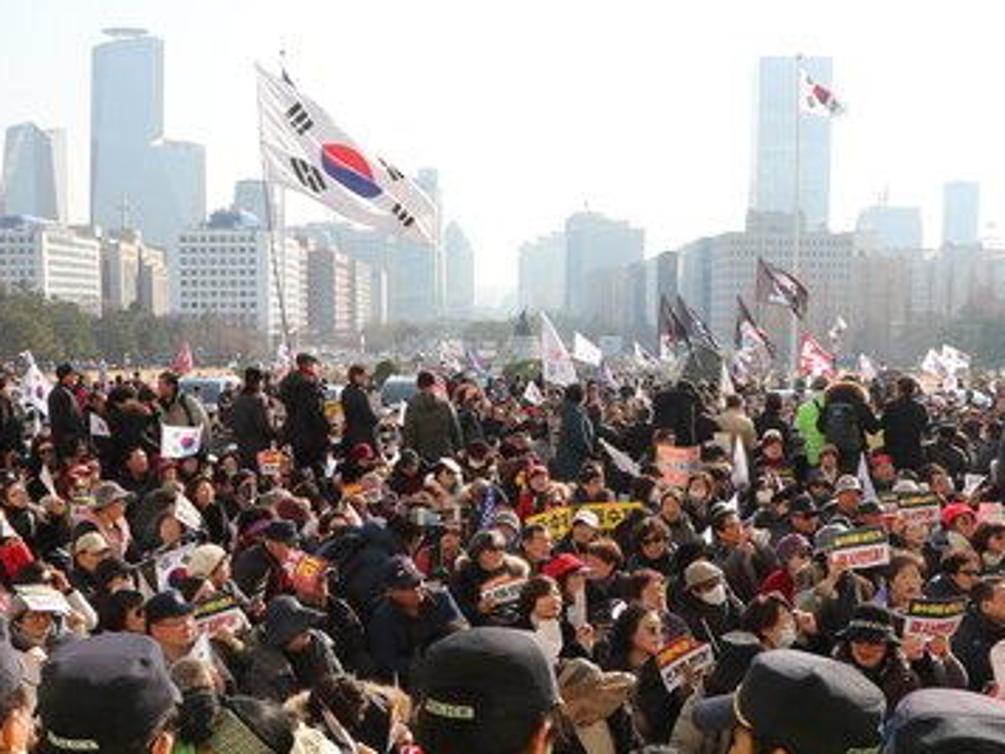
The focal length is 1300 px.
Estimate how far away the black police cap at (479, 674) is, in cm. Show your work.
Opposite edges: (418, 680), (553, 665)
Actual size ≈ 30.2 cm
Size in pixels = √((553 - 418)² + (680 - 665)²) = 136 px
Distance from the camera = focal length × actual size / size in pixels = 1300 × 30.2 / 136 = 288.7 cm
